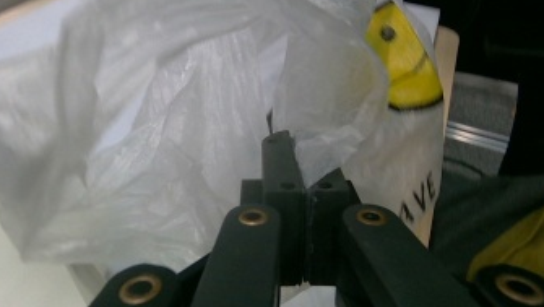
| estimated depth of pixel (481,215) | 35.7cm |
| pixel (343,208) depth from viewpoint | 8.1cm |
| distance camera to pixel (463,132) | 140.9cm |
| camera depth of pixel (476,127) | 143.3cm |
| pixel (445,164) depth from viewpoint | 128.9cm |
